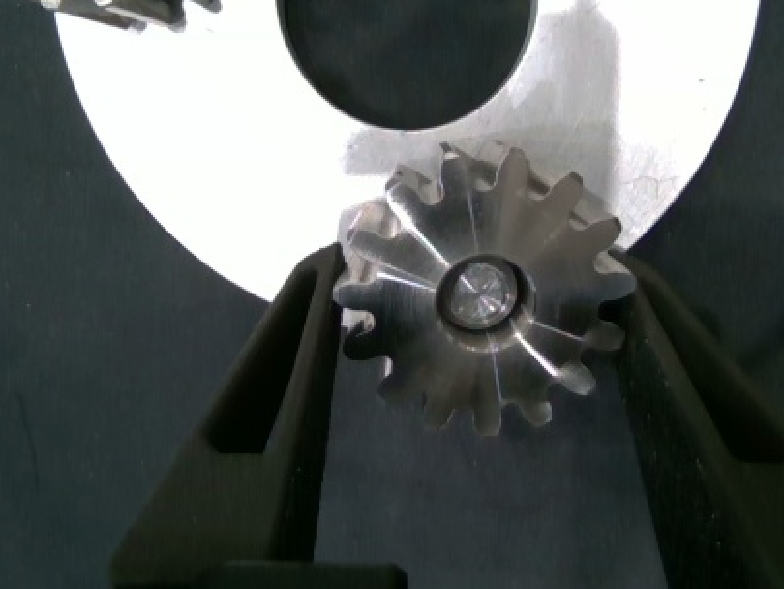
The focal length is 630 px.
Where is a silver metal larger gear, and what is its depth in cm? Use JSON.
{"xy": [482, 278], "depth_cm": 10.2}
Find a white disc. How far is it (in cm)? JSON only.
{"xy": [246, 161], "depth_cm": 13.0}
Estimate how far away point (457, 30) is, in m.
0.129
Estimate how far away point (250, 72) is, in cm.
12.5
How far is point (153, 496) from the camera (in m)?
0.071
